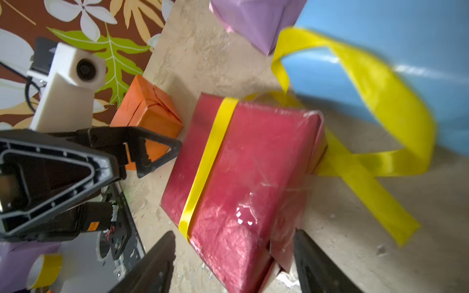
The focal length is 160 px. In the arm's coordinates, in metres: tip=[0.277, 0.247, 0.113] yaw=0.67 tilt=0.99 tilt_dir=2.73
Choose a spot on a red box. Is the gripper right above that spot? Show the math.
Red box: pixel (248, 215)
Where the gripper would land: (253, 235)
Error right in the picture ≈ -0.003 m
Error up in the picture ≈ 0.012 m
Picture right, in the arm's axes = (cos(yaw), sin(yaw)) = (cos(0.67), sin(0.67)) = (0.784, 0.621)
Picture up, in the arm's axes = (-sin(yaw), cos(yaw)) = (-0.621, 0.784)
Move = error right * picture right + error up * picture up = -0.003 * (0.784, 0.621) + 0.012 * (-0.621, 0.784) = (-0.010, 0.008) m
Goal = tip + move = (0.277, 0.247) + (-0.010, 0.008) = (0.267, 0.255) m
Distance to move = sqrt((-0.010)^2 + 0.008^2) = 0.013 m
Lined up (within 0.02 m)? 0.013 < 0.02, so yes
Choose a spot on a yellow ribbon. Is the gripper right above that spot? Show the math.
Yellow ribbon: pixel (228, 103)
Where the gripper would land: (253, 235)
Error right in the picture ≈ -0.019 m
Error up in the picture ≈ 0.105 m
Picture right, in the arm's axes = (cos(yaw), sin(yaw)) = (cos(0.67), sin(0.67)) = (0.784, 0.621)
Picture up, in the arm's axes = (-sin(yaw), cos(yaw)) = (-0.621, 0.784)
Move = error right * picture right + error up * picture up = -0.019 * (0.784, 0.621) + 0.105 * (-0.621, 0.784) = (-0.080, 0.071) m
Goal = tip + move = (0.277, 0.247) + (-0.080, 0.071) = (0.197, 0.318) m
Distance to move = sqrt((-0.080)^2 + 0.071^2) = 0.107 m
Lined up (within 0.02 m)? 0.107 >= 0.02, so no
